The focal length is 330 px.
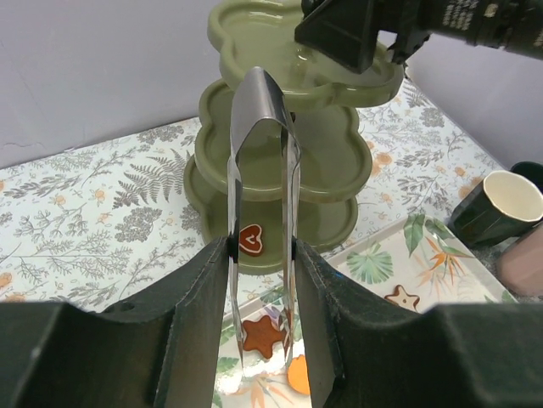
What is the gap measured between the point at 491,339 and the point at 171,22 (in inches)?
21.29

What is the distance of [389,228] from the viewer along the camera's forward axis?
510 millimetres

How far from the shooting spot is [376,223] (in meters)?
0.532

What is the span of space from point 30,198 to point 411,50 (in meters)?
0.542

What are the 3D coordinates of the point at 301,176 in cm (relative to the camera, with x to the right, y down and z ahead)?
(4.2, -3.5, 38.2)

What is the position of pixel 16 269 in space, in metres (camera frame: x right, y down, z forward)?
(-0.332, 0.084, 0.440)

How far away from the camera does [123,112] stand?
1.809 feet

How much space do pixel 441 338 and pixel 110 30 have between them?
0.525 metres

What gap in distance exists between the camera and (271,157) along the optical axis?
0.396m

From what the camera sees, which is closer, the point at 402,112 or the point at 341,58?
the point at 341,58

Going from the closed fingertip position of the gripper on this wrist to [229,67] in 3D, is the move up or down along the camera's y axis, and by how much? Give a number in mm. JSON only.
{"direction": "up", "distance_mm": 136}

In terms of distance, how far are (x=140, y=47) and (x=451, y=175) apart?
56.3cm

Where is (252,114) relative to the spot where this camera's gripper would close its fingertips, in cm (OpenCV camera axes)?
(-0.4, -5.5, -1.7)

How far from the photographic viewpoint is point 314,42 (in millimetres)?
279

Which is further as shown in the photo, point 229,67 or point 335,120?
point 335,120

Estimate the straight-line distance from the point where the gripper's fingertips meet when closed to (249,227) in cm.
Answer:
34.4

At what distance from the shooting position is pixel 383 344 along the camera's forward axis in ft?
0.154

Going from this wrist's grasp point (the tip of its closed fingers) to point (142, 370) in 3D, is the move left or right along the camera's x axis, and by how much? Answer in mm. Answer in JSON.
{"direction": "left", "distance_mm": 19}

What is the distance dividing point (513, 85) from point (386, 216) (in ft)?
1.190

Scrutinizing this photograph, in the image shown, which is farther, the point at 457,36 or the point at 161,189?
the point at 161,189

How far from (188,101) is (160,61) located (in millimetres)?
97

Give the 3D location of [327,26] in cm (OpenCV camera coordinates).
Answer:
(5.0, -14.3, 26.2)

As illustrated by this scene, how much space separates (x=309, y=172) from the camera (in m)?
0.388

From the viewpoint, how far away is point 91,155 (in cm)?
55.5

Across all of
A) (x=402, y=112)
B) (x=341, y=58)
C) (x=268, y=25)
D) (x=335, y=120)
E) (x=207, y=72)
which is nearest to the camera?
(x=341, y=58)

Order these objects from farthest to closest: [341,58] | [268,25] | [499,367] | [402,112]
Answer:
[402,112]
[268,25]
[341,58]
[499,367]

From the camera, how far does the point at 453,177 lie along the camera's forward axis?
60.0 cm
